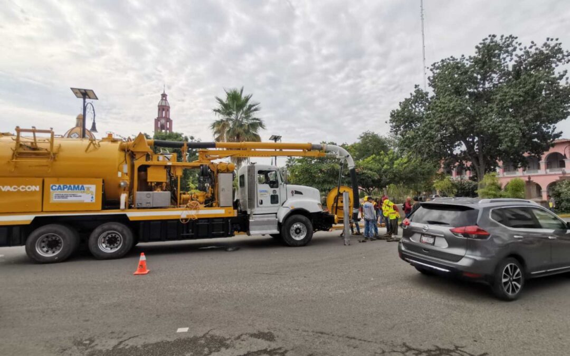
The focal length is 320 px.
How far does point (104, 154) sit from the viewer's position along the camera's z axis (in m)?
8.44

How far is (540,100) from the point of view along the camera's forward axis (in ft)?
75.7

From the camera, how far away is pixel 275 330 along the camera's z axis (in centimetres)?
383

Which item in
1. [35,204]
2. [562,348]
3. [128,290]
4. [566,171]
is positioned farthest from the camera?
[566,171]

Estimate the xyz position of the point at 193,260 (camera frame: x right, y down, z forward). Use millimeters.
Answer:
(-2337, 2101, 8055)

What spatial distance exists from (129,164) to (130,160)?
0.13 meters

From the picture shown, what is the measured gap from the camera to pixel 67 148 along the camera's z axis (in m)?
8.19

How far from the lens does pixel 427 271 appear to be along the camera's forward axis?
20.1ft

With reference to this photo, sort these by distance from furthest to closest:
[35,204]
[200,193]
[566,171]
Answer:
[566,171]
[200,193]
[35,204]

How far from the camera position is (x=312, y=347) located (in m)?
3.40

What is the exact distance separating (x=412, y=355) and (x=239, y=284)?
10.9 feet

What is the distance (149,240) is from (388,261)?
6384 millimetres

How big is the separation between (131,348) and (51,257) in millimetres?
6056

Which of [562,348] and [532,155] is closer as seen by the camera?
[562,348]

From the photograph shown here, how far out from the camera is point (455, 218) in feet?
16.8

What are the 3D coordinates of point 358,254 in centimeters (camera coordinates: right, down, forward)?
(201, 209, 860)

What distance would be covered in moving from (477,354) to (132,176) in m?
9.02

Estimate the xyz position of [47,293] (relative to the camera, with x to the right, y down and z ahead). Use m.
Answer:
(-4.06, 1.97, 5.39)

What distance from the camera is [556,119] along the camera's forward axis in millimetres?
23359

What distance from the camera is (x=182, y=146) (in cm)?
1004

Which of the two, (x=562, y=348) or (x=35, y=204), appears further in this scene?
(x=35, y=204)

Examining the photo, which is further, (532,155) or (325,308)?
(532,155)

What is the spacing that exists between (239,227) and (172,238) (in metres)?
2.02
